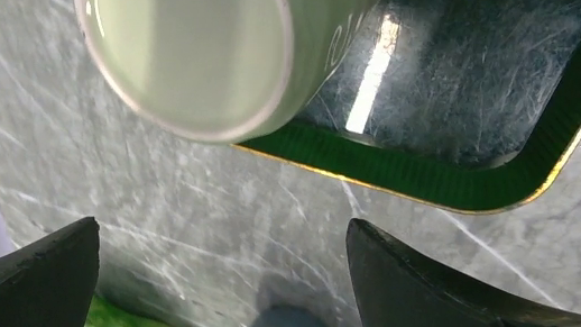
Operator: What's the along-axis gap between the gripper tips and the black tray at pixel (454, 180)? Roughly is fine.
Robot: Around 5 cm
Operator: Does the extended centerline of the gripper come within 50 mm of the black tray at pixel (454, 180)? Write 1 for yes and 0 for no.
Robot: 0
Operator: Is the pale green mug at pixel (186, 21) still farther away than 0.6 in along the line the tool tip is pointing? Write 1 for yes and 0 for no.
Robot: 1
